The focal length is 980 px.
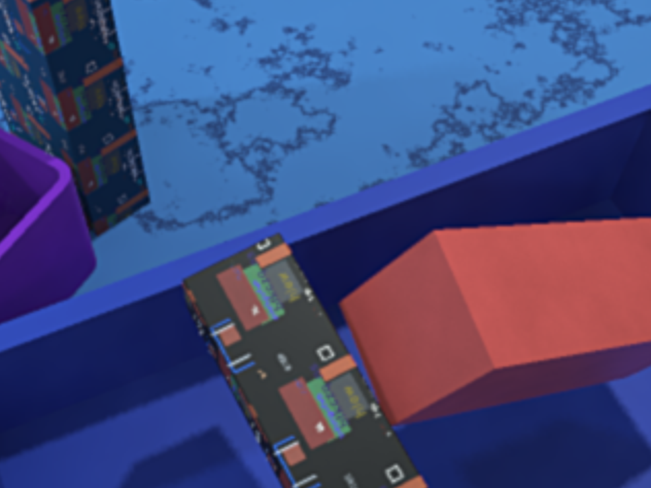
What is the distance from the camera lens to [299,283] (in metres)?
0.38

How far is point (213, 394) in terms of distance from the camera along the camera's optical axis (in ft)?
1.58

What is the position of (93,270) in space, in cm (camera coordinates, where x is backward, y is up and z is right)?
(-52.4, -1.4, -12.6)

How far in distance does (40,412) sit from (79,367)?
1.53 inches

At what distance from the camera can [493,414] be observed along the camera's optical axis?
19.00 inches

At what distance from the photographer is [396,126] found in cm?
58.8

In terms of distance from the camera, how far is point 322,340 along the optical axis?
1.219 ft

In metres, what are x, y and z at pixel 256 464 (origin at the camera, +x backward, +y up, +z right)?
(-0.463, -0.105, -0.033)

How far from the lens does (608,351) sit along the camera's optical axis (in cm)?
37.7

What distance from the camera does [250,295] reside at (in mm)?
376

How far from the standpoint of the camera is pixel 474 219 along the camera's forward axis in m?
0.51
